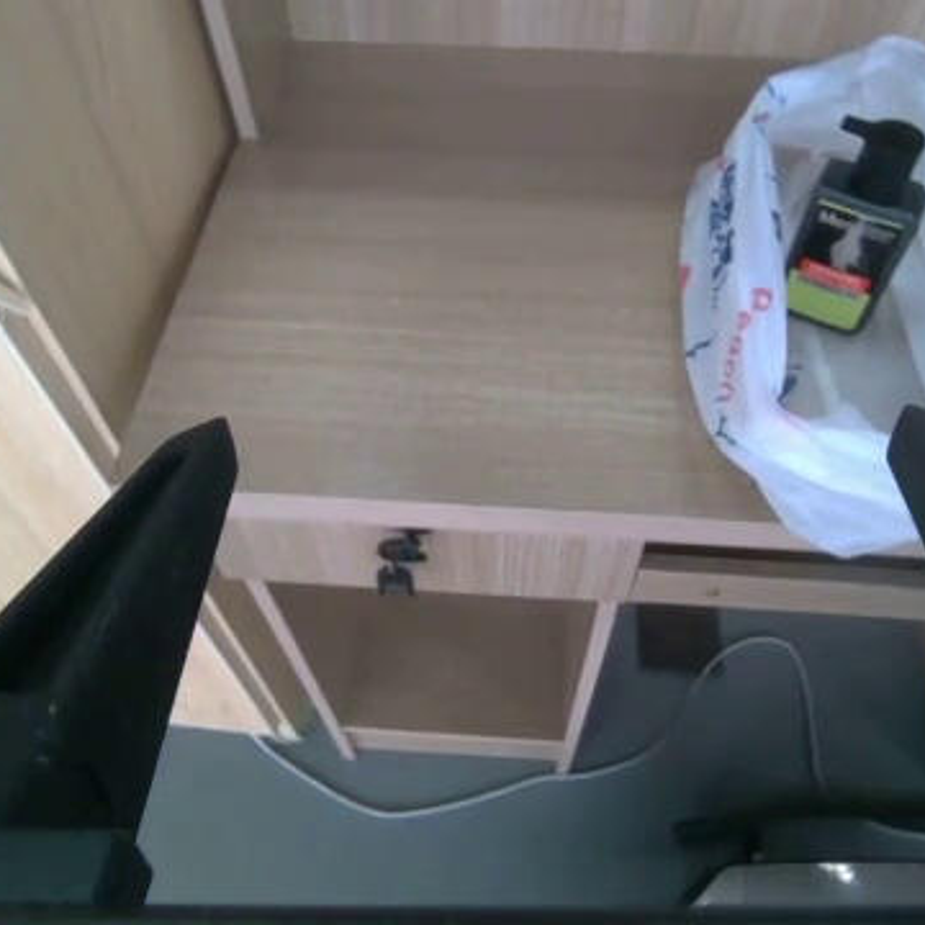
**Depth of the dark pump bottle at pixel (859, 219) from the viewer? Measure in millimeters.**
491

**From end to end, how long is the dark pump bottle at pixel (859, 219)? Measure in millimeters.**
129

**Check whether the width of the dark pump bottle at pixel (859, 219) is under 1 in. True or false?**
false

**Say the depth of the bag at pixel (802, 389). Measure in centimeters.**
53.4

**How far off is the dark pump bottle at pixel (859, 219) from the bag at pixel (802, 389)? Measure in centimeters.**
10.4

